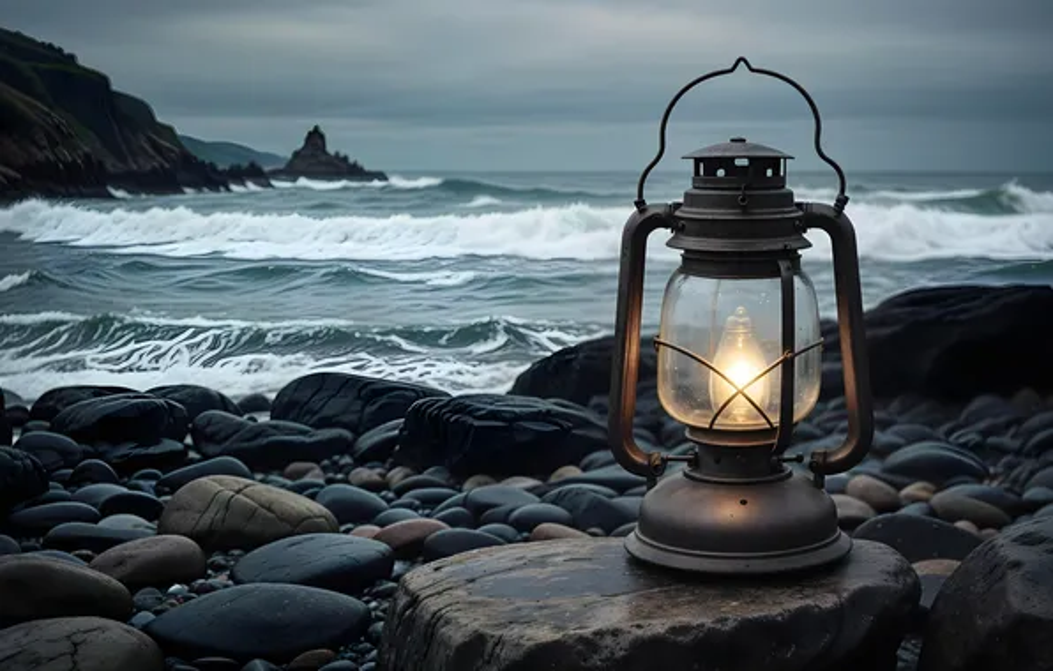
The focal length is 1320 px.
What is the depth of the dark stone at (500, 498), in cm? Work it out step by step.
Edges: (464, 507), (532, 493)
True size ~ 22.8 cm
Apparent size = sqrt((532 - 464)**2 + (507 - 493)**2) = 69 px
Depth = focal length * true size / apparent size = 1320 * 22.8 / 69 = 436.2 cm
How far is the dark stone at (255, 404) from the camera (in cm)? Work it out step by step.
Edges: (236, 405), (271, 401)
True size ~ 17.4 cm
Apparent size = sqrt((271 - 236)**2 + (405 - 401)**2) = 35 px
Depth = focal length * true size / apparent size = 1320 * 17.4 / 35 = 656.2 cm
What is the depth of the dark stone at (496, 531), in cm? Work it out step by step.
Edges: (483, 525), (519, 539)
True size ~ 11.3 cm
Apparent size = sqrt((519 - 483)**2 + (539 - 525)**2) = 39 px
Depth = focal length * true size / apparent size = 1320 * 11.3 / 39 = 382.5 cm
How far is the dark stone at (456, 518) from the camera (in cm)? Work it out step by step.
Edges: (433, 517), (474, 518)
True size ~ 13.0 cm
Apparent size = sqrt((474 - 433)**2 + (518 - 517)**2) = 41 px
Depth = focal length * true size / apparent size = 1320 * 13.0 / 41 = 418.5 cm
